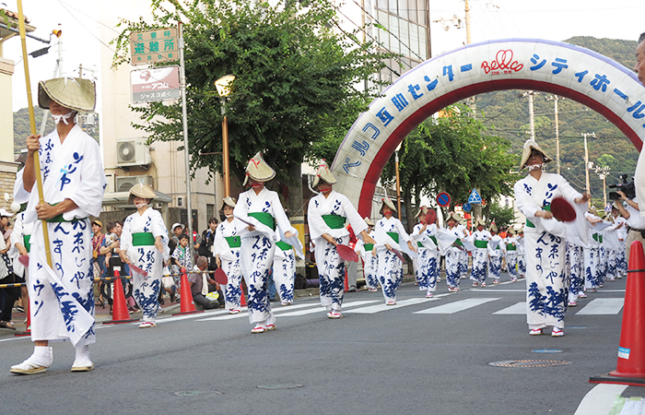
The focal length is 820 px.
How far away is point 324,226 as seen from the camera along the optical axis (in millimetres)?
11312

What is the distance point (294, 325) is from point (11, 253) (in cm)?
449

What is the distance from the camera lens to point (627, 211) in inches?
328

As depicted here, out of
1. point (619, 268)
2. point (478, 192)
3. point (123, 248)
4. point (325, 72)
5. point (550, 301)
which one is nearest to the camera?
point (550, 301)

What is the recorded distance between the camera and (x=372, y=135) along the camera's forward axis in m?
22.0

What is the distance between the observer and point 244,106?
19984mm

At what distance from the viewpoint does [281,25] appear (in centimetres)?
2059

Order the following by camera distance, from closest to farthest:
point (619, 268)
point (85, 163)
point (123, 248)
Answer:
point (85, 163)
point (123, 248)
point (619, 268)

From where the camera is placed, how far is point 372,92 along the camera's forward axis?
3538 centimetres

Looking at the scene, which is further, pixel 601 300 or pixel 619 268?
pixel 619 268

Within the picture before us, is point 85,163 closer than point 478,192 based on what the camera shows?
Yes

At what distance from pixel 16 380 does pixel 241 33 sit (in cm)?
1514

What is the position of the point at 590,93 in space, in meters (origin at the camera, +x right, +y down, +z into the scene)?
(6.61, -2.81, 20.28)

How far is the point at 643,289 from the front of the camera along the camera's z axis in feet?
17.5

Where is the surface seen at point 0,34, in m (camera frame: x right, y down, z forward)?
(-9.23, -4.95, 23.52)

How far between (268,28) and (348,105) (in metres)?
2.84

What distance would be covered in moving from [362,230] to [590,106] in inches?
469

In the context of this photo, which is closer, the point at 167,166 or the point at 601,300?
the point at 601,300

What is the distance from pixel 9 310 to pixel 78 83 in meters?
6.59

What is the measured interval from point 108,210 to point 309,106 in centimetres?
1229

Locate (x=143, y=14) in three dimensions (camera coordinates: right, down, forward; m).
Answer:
(-6.42, -6.92, 29.41)

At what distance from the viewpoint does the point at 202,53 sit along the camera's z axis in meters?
20.2

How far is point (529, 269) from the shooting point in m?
8.84
